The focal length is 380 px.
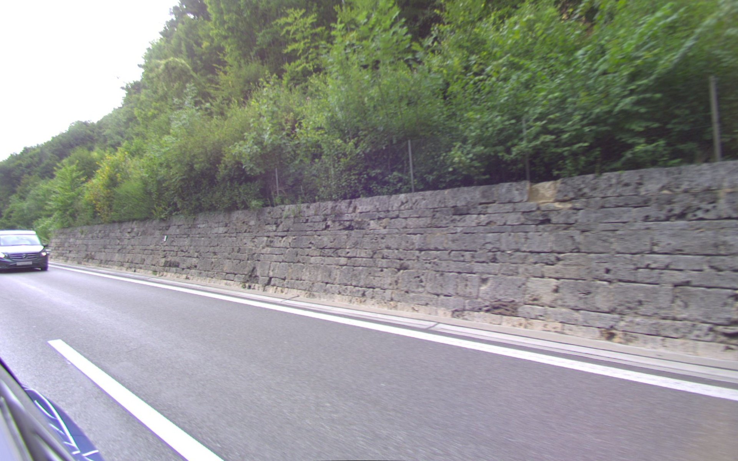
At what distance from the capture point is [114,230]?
1976cm

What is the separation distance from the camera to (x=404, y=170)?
9.41 meters

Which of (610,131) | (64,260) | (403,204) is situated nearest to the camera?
(610,131)

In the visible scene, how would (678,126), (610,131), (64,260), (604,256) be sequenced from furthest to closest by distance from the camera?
(64,260)
(610,131)
(678,126)
(604,256)

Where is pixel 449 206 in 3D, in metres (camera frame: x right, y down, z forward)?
(1.59, -0.41, 7.10)

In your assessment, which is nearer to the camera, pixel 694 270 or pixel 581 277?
pixel 694 270

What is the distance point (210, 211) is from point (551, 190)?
1196cm

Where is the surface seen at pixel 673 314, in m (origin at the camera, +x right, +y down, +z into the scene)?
(3.69, 0.98, 4.55)

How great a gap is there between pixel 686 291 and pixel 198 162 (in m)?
12.4

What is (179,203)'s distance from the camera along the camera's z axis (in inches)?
560

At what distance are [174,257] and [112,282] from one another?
217 centimetres

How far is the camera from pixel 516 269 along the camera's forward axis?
5.97m

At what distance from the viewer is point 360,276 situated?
7.98 m

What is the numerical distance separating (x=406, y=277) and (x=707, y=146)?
4.85 m

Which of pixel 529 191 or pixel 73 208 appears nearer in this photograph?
pixel 529 191

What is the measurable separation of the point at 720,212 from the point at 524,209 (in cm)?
230

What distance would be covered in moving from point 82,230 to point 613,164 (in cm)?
2806

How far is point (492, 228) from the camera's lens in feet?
21.1

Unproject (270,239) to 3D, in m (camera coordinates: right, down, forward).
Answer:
(-2.54, 0.27, 10.48)

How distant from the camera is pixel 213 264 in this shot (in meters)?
12.1

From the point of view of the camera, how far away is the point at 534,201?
20.2 ft

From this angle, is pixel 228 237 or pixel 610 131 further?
pixel 228 237

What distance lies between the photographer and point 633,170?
20.8ft
